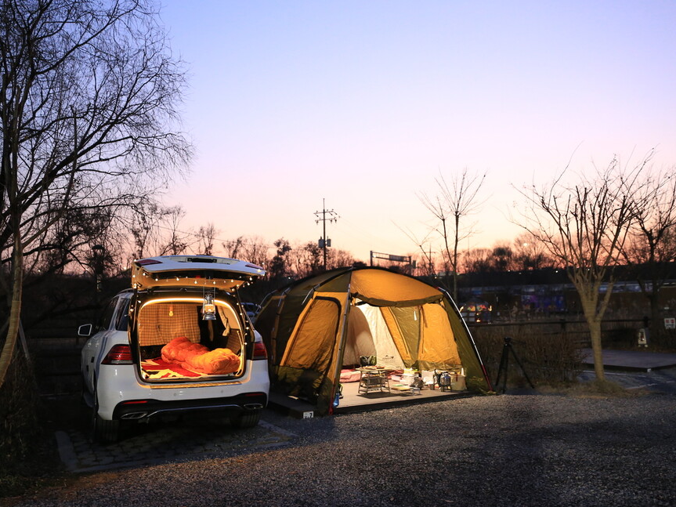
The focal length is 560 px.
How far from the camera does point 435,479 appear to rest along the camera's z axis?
481cm

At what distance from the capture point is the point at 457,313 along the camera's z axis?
965 centimetres

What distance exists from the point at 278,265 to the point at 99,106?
44806 millimetres

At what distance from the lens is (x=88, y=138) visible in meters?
6.09

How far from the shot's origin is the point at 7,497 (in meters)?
4.33

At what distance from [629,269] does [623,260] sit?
1427 mm

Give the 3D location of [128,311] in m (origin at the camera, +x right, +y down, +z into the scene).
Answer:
(-2.34, 0.65, 6.19)

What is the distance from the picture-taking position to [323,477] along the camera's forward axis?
4.87 meters

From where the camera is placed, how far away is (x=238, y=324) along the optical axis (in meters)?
6.83

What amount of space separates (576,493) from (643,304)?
167 feet

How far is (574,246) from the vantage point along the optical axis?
10.6 m

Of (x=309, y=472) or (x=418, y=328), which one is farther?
(x=418, y=328)

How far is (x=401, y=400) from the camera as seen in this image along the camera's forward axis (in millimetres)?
8830

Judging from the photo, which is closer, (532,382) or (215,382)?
(215,382)

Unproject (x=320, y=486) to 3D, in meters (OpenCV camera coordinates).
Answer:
(-0.14, 1.93, 4.63)

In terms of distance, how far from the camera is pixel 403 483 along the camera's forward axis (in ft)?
15.5

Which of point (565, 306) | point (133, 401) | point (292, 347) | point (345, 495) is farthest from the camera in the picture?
point (565, 306)

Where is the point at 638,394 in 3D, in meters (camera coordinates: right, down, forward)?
(5.02, 2.35, 9.41)

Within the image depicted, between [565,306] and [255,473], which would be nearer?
[255,473]

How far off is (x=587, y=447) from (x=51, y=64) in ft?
22.8

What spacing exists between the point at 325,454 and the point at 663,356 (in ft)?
43.1

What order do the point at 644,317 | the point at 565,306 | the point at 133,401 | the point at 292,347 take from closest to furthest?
the point at 133,401 → the point at 292,347 → the point at 644,317 → the point at 565,306

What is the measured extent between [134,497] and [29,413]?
2.39 m
